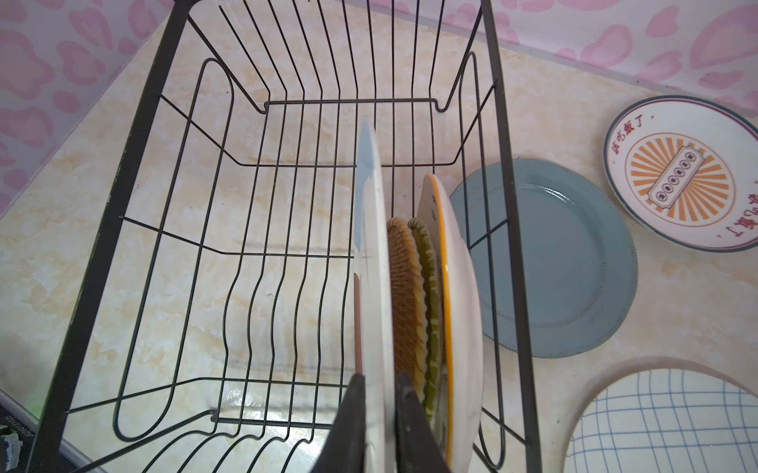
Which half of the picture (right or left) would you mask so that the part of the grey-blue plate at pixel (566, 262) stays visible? Left
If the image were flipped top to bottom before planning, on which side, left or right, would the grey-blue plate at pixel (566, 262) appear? Right
